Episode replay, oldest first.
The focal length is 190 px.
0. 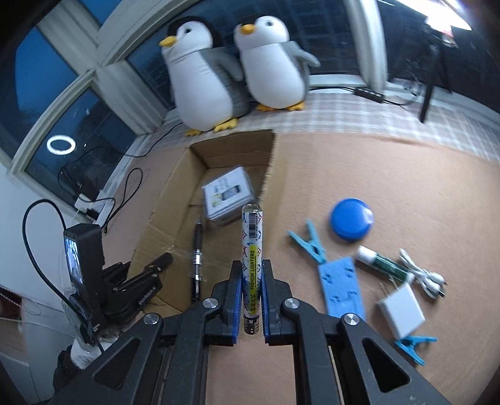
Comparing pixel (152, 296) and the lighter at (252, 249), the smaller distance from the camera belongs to the lighter at (252, 249).
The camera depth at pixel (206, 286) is 0.232 m.
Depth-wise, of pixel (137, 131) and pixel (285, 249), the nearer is pixel (285, 249).
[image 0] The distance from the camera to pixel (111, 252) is 0.374 m.
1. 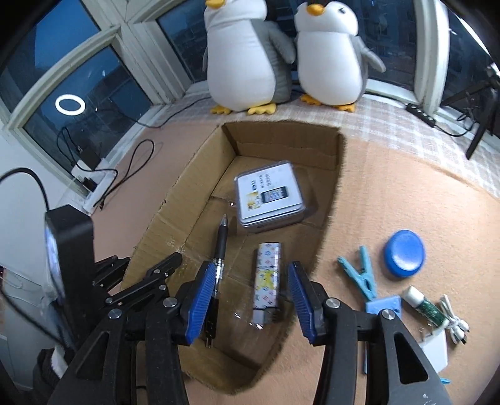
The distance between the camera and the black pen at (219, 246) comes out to 0.205 m.
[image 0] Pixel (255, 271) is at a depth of 0.097 m.
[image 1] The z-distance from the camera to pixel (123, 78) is 0.390 m.
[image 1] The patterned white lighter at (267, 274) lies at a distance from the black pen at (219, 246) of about 0.062 m.
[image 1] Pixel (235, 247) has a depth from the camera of 0.216 m.
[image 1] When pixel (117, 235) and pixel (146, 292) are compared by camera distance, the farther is pixel (117, 235).
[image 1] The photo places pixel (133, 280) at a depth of 0.181 m.
